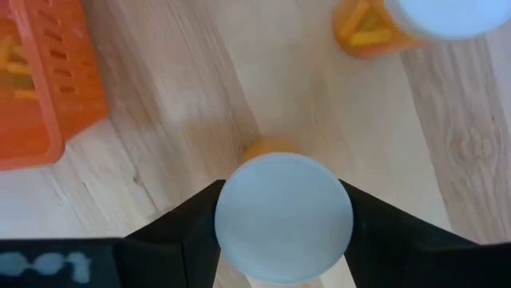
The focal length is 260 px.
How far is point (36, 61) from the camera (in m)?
0.09
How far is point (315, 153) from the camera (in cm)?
15.1
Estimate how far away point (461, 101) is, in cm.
14.6
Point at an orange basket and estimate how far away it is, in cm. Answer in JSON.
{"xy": [52, 93], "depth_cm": 9.1}
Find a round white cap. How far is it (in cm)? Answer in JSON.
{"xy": [284, 213], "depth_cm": 8.5}
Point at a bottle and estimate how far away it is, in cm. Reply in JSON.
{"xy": [382, 27], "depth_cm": 12.4}
